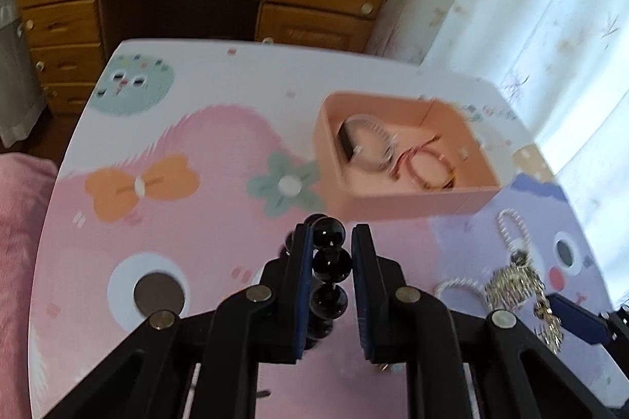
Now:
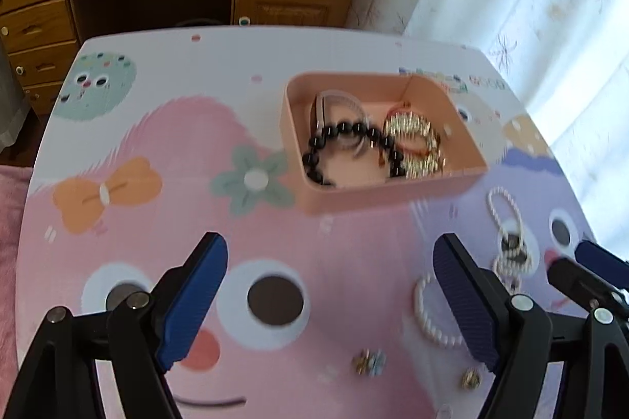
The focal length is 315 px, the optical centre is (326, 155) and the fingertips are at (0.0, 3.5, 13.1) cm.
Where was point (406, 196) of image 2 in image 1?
[426, 210]
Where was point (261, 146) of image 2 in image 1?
[295, 155]
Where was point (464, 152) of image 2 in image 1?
[479, 173]
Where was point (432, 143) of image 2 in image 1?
[449, 164]
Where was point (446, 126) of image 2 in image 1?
[463, 149]
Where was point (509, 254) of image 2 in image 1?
[516, 270]
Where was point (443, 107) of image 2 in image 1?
[460, 133]
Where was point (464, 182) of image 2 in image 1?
[478, 201]
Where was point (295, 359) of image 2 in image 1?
[321, 353]
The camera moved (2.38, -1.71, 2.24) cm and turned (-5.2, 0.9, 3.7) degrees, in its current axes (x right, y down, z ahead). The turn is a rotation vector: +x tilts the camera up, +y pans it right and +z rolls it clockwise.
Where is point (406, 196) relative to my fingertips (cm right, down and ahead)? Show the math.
Same point in image 1: (426, 210)
Lens distortion: small
With the camera's turn undone = (426, 210) rotated by (5.2, -0.9, -3.7) degrees = (422, 174)
Parallax in y = 174 - 196 = -22 px
Pixels from centre = 174 - 155 = 19 px
Depth = (focal length · move down - pixels from centre · move ahead) / parallax = (315 · (-1.71) - 19 · 2.24) / (-22) = (-538.65 - 42.56) / (-22) = -581.21 / (-22) = 26.4 cm
Right of the camera ≈ 6.9 cm
Down from the camera ≈ 3.5 cm
From the fingertips = (right, down, depth) - fingertips = (6.9, 3.5, 26.4) - (0.0, 3.5, 13.1) = (6.9, 0.0, 13.3) cm
Would closing now pinch that exact spot? no
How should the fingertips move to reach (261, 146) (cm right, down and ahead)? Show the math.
Same point in image 1: (295, 155)
Lens distortion: small
With the camera's turn undone = (295, 155) rotated by (5.2, -0.9, -3.7) degrees = (289, 129)
Parallax in x = 289 - 261 = 28 px
Pixels from centre = 289 - 326 = -37 px
Depth = (focal length · move right - pixels from centre · move ahead) / parallax = (315 · 2.38 - (-37) · 2.24) / 28 = (749.7 - (-82.88)) / 28 = 832.58 / 28 = 29.7 cm
Right of the camera ≈ -6.3 cm
Down from the camera ≈ -0.9 cm
From the fingertips = (right, down, depth) - fingertips = (-6.3, -0.9, 29.7) - (0.0, 3.5, 13.1) = (-6.3, -4.4, 16.6) cm
Would closing now pinch that exact spot? no
